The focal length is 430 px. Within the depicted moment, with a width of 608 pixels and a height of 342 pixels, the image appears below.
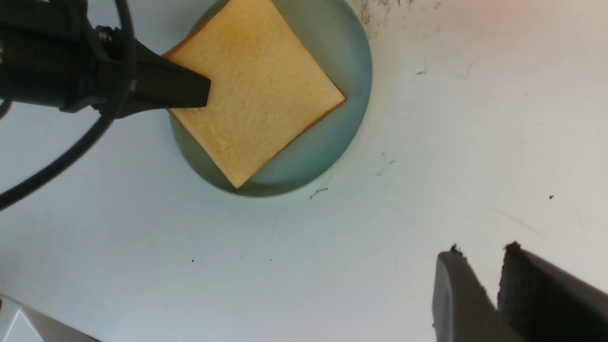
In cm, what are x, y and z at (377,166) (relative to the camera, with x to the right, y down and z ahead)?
(5.0, -1.0, 33.4)

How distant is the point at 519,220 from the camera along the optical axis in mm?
295

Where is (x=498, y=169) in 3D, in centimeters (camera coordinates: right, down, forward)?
(13.0, -0.7, 30.3)

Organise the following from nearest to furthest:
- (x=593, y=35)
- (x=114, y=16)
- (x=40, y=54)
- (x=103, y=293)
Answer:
(x=40, y=54) → (x=593, y=35) → (x=103, y=293) → (x=114, y=16)

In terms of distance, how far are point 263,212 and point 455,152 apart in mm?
161

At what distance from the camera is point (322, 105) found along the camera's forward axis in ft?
1.11

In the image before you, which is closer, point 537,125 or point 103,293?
point 537,125

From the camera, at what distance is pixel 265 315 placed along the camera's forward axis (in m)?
0.35

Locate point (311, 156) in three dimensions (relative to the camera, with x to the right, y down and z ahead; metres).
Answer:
(-0.001, -0.019, 0.353)

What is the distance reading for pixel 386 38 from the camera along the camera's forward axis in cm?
34.4

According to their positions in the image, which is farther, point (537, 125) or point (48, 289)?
point (48, 289)

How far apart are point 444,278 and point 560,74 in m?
0.26

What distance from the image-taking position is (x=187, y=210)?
39.3 centimetres

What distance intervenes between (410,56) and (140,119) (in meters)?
0.26

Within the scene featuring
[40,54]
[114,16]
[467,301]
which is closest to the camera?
[467,301]

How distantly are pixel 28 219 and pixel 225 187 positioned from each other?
9.84 inches

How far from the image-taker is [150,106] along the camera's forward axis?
0.30m

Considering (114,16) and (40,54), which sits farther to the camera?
(114,16)

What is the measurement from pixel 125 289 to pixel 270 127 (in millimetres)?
215

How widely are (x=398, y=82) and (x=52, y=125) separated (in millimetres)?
371

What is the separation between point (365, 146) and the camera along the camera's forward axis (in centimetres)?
33.9

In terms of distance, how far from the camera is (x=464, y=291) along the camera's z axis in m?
0.09

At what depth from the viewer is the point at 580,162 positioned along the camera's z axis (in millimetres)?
286
